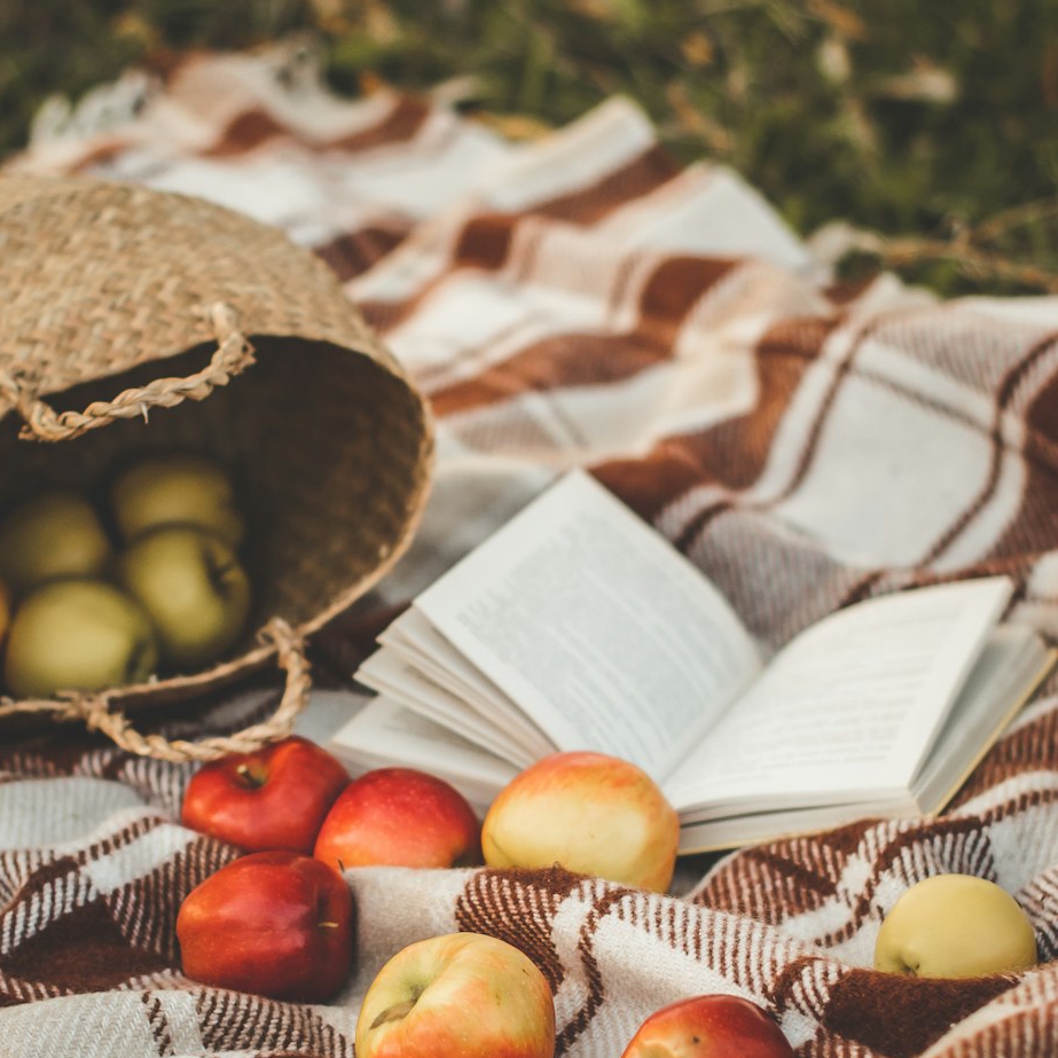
The book page @ (596,627): how wide? Round it. -> 0.14 m
Let me check the distance from the yellow-green apple @ (457,1029) to the green apple @ (955,930). Round it. -> 0.21 m
Measure the green apple @ (955,930) for me, longest side. Round it. -> 0.06 m
Using depth, how far is the book page @ (596,627) from the wicker basket handle @ (133,396)? Round it. -> 0.26 m
Tell me how far into the scene the wicker basket handle @ (133,396) sits, measured from the camera. Round it. -> 1.01 m
Tell me the actual length of the yellow apple @ (584,821). Round it. -> 0.08 m
Distance of the book page @ (596,627) from the lens? Round it. -> 1.13 m
